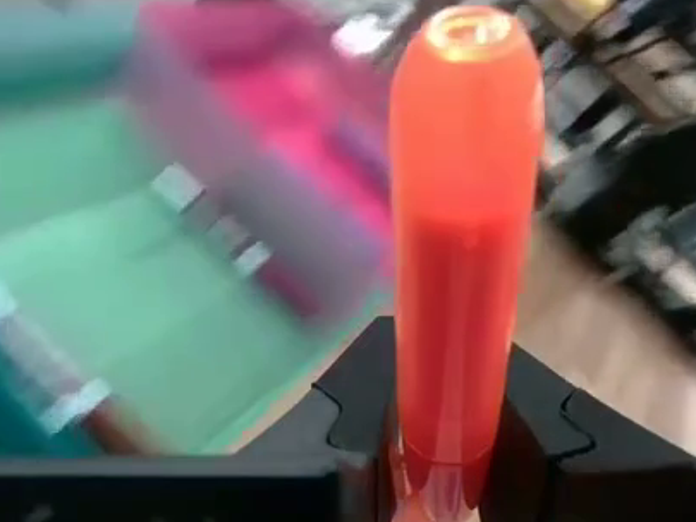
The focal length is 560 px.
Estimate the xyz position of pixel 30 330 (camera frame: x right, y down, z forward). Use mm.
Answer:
(-152, 33, 276)

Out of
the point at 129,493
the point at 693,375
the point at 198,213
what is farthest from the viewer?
the point at 693,375

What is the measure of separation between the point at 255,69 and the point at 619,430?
49.9 centimetres

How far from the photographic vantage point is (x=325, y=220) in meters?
0.33

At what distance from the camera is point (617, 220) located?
1.983 ft

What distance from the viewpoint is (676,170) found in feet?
1.79

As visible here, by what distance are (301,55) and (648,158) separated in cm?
36.8

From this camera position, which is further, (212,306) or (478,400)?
(212,306)

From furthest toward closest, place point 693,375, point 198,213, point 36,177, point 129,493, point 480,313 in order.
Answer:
1. point 693,375
2. point 198,213
3. point 36,177
4. point 480,313
5. point 129,493

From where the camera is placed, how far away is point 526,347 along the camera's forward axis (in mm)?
465

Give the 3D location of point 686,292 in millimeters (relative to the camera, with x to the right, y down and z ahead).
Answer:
(396, 37, 625)

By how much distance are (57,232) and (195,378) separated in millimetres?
111

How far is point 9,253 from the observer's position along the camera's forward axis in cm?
29.4

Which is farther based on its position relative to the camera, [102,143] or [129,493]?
[102,143]

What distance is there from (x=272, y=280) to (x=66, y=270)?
0.12 meters

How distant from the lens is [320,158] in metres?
0.48

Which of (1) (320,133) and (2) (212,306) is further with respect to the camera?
(1) (320,133)

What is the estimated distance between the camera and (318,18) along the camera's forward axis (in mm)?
493

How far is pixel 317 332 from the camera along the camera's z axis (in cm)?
36.2

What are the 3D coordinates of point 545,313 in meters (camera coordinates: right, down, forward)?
(0.185, 0.049, 0.511)

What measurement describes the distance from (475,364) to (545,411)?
0.01 meters

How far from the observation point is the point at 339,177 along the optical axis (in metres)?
0.47

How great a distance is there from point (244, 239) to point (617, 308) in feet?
1.40
